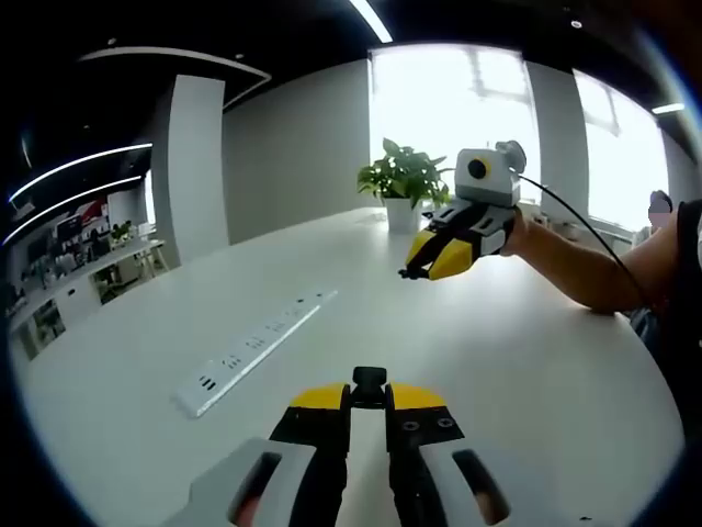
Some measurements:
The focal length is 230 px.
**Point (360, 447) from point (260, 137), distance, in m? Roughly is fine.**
Straight line: 3.12 m.

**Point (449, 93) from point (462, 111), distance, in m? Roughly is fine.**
Straight line: 0.24 m.

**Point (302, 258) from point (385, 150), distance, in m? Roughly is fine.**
Straight line: 0.57 m.

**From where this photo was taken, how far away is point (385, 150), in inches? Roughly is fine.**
I'd say 32 in.

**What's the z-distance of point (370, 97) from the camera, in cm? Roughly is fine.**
Roughly 186 cm.

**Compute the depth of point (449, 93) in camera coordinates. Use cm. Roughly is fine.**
The camera is 166 cm from point (449, 93).

